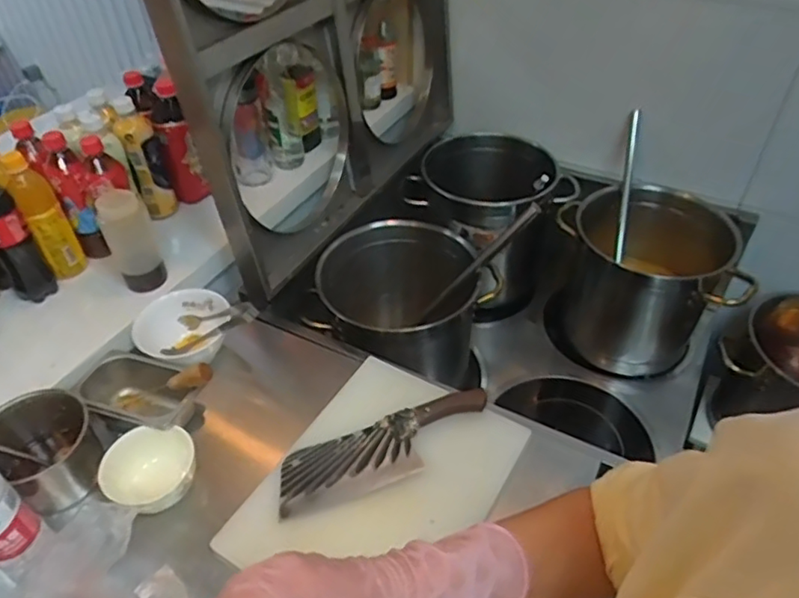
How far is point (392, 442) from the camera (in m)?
0.765
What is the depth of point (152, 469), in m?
0.726
